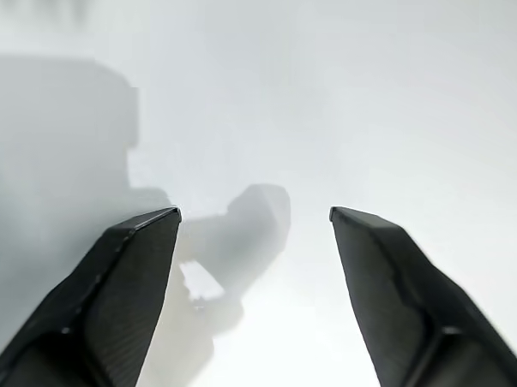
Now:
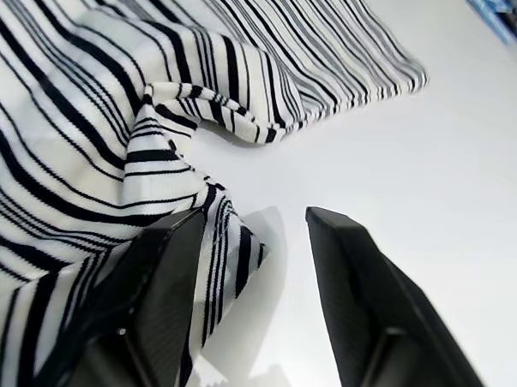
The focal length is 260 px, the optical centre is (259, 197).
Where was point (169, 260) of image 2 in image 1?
on the gripper
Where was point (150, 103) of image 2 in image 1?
out of view
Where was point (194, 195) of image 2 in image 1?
moved
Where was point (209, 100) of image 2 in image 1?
out of view
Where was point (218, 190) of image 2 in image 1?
moved
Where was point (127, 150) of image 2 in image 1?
out of view
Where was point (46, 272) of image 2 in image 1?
moved
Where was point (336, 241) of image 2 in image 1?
on the gripper
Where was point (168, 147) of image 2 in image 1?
out of view
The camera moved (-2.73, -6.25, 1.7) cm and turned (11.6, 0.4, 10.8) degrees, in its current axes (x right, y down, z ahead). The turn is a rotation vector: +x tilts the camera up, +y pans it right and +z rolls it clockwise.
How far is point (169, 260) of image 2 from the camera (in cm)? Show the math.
Match in image 1: it moves with the camera, so can't triangulate
Estimated depth: about 6.8 cm
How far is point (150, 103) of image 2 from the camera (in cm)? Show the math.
Match in image 1: out of view, so can't triangulate
Estimated depth: about 10.6 cm
